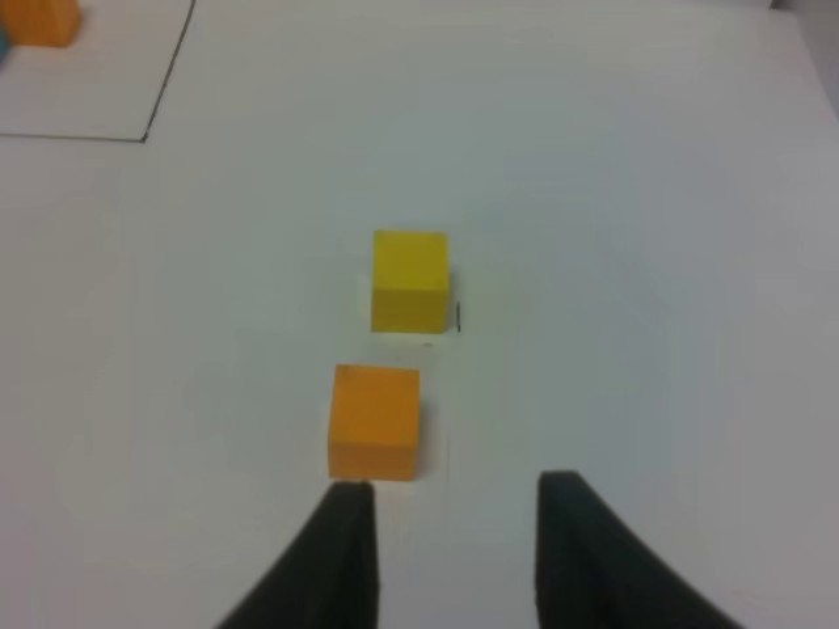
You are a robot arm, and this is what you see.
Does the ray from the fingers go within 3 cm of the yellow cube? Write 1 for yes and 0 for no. 0
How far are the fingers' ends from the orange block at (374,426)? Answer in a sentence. It measures 24.3 cm.
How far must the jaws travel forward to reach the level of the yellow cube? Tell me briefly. 30.5 cm forward.
